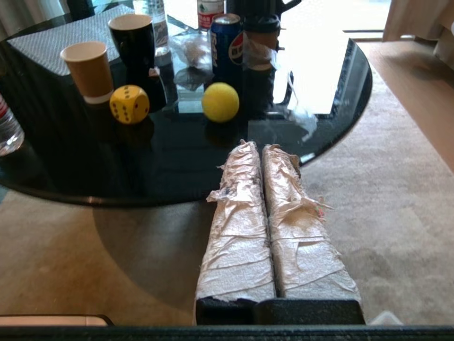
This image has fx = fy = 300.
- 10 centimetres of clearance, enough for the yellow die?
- yes
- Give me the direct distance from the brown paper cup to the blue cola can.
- 26.7 centimetres
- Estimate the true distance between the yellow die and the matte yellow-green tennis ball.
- Around 15.7 centimetres.
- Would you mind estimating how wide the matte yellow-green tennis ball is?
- Something like 6.4 centimetres.
